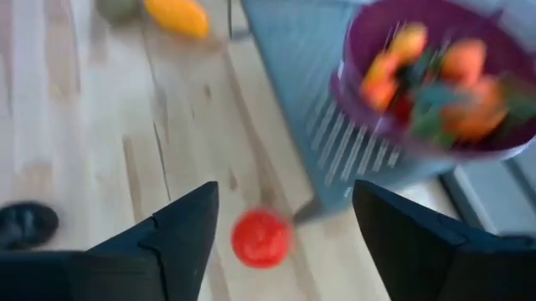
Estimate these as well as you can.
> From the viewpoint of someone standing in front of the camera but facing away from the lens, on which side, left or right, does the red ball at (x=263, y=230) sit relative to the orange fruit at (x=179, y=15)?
right
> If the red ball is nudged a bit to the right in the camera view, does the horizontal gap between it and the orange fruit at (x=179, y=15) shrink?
no
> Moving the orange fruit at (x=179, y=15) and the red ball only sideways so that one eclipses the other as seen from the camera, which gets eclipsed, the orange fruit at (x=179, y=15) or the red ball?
the orange fruit
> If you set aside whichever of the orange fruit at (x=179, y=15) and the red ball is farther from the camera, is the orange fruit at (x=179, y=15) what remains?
no
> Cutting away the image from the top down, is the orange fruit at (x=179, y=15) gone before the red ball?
yes
